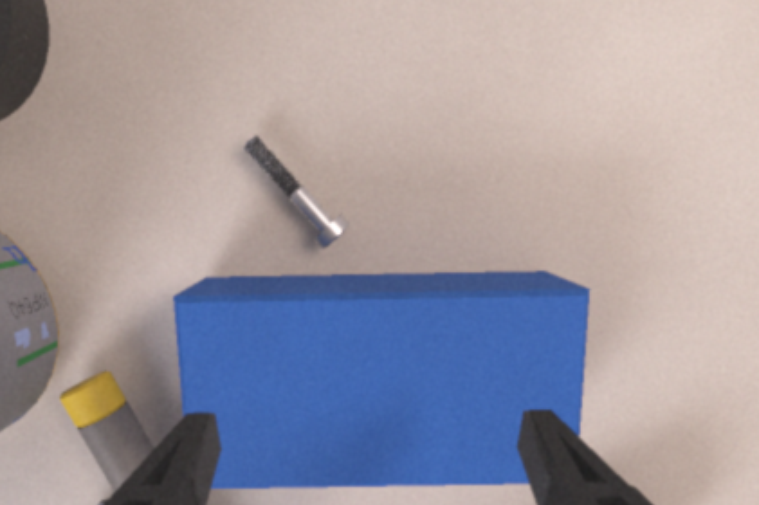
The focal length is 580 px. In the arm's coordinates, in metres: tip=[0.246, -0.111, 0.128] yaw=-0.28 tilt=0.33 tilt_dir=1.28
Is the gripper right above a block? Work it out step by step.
Block: at (379, 374)
Going straight down, the gripper lands at: (364, 371)
Error right in the picture ≈ 0.004 m
Error up in the picture ≈ 0.000 m
Picture right, in the arm's axes = (cos(yaw), sin(yaw)) = (cos(-0.28), sin(-0.28)) = (0.961, -0.276)
Picture up, in the arm's axes = (-sin(yaw), cos(yaw)) = (0.276, 0.961)
Move = error right × picture right + error up × picture up = 0.004 × (0.961, -0.276) + 0.000 × (0.276, 0.961) = (0.004, -0.001) m
New position = tip + move = (0.246, -0.111) + (0.004, -0.001) = (0.250, -0.112) m
Length of the move = √(0.004² + (-0.001)²) = 0.004 m
Lined up (within 0.02 m)? 0.004 < 0.02, so yes
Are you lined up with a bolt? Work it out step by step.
Bolt: at (298, 193)
Going straight down, the gripper lands at: (364, 371)
Error right in the picture ≈ -0.018 m
Error up in the picture ≈ 0.045 m
Picture right, in the arm's axes = (cos(yaw), sin(yaw)) = (cos(-0.28), sin(-0.28)) = (0.961, -0.276)
Picture up, in the arm's axes = (-sin(yaw), cos(yaw)) = (0.276, 0.961)
Move = error right × picture right + error up × picture up = -0.018 × (0.961, -0.276) + 0.045 × (0.276, 0.961) = (-0.005, 0.048) m
New position = tip + move = (0.246, -0.111) + (-0.005, 0.048) = (0.241, -0.063) m
Length of the move = √((-0.005)² + 0.048²) = 0.048 m
Lined up (within 0.02 m)? 0.048 ≥ 0.02, so no
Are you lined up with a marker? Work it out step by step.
Marker: at (118, 459)
Going straight down, the gripper lands at: (364, 371)
Error right in the picture ≈ -0.074 m
Error up in the picture ≈ -0.033 m
Picture right, in the arm's axes = (cos(yaw), sin(yaw)) = (cos(-0.28), sin(-0.28)) = (0.961, -0.276)
Picture up, in the arm's axes = (-sin(yaw), cos(yaw)) = (0.276, 0.961)
Move = error right × picture right + error up × picture up = -0.074 × (0.961, -0.276) + (-0.033) × (0.276, 0.961) = (-0.080, -0.011) m
New position = tip + move = (0.246, -0.111) + (-0.080, -0.011) = (0.166, -0.122) m
Length of the move = √((-0.080)² + (-0.011)²) = 0.081 m
Lined up (within 0.02 m)? 0.081 ≥ 0.02, so no
